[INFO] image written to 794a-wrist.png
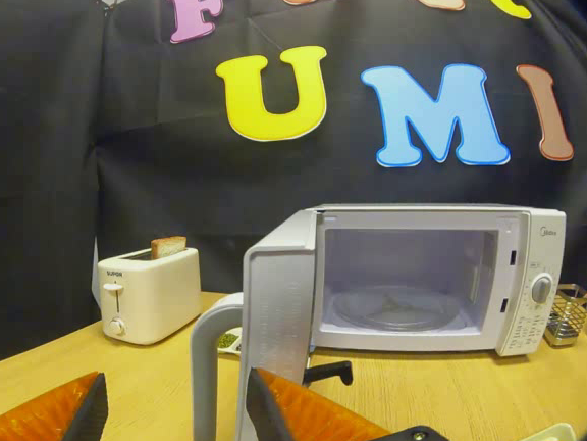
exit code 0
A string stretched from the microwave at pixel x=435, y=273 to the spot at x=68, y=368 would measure 28.3 in.
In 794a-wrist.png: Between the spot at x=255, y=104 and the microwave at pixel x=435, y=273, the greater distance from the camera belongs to the spot at x=255, y=104.
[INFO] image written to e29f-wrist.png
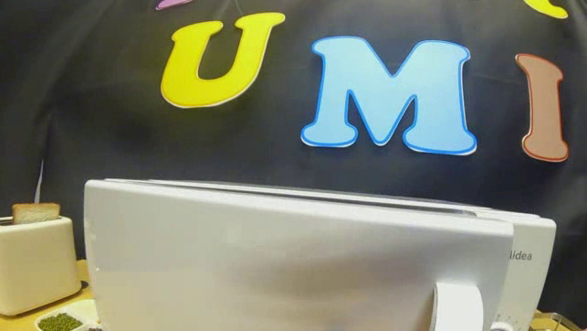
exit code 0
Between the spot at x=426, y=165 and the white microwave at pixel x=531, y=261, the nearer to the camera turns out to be the white microwave at pixel x=531, y=261.
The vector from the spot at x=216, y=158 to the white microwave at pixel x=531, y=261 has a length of 22.5 in.
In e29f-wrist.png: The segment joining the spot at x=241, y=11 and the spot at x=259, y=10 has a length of 2.0 in.
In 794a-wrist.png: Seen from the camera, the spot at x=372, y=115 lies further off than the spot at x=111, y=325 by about 11.4 in.
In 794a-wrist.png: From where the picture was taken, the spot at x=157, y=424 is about 11.1 in away.
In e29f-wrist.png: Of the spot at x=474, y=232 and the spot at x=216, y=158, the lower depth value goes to the spot at x=474, y=232.
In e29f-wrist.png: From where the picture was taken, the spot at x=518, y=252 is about 5.8 in away.
